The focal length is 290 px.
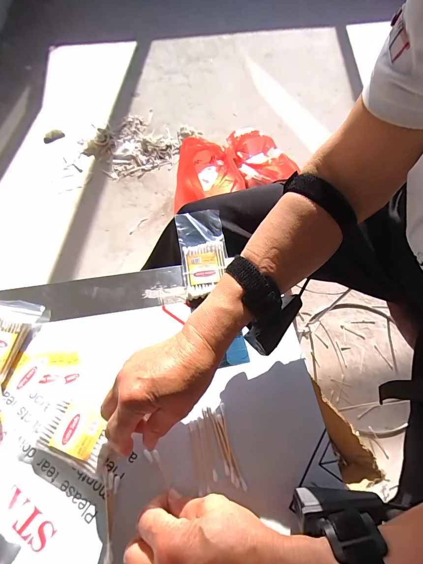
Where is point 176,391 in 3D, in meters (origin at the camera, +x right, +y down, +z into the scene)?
(-0.029, 0.091, 0.242)

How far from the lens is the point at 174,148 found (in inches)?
46.57

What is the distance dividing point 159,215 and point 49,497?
2.859 feet

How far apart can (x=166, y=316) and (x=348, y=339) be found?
2.139 feet

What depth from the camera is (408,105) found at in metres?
0.195

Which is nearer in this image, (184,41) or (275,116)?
(275,116)

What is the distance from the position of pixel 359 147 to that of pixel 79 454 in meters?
0.372

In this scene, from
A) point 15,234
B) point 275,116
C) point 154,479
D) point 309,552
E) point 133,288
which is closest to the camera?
point 309,552

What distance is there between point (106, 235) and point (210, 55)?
1187mm

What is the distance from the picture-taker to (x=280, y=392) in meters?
0.332

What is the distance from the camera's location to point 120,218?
1.026 meters

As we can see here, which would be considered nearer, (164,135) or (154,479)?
(154,479)

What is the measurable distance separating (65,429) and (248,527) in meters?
0.193

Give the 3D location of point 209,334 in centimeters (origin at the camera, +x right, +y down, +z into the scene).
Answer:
(-0.2, 4.7, 26.1)

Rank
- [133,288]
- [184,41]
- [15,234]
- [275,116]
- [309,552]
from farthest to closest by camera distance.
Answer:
[184,41], [275,116], [15,234], [133,288], [309,552]

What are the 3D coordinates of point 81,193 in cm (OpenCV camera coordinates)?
(-48.0, -32.6, 107.0)

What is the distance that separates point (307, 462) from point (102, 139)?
4.224ft

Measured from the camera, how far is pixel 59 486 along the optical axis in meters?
0.282

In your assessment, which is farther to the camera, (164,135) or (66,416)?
(164,135)

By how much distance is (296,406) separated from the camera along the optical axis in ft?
1.069

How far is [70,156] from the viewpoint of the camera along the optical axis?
3.753 feet

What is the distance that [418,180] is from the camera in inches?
8.11

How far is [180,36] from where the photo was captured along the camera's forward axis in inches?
66.33
